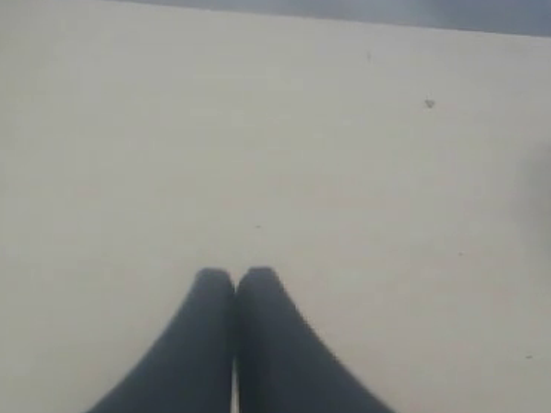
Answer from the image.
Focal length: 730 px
(1) Determine whether the point at (12, 409) is positioned at a distance of less than 20 cm from the camera.
Solution: No
(2) the depth at the point at (222, 241)? Give it in cm.
Solution: 42.0
(3) Tell me if the point at (409, 269) is farther away than the point at (421, 103).
Solution: No
(4) Checking: how far is the point at (473, 389) from my camera right now? Give it in cm.
Solution: 36.3
(5) how far away is the point at (452, 290) from the camera in this shot
Give it in cm.
Solution: 41.7
(6) From the camera, how far is the point at (299, 6)? Give it in cm.
Solution: 103.7
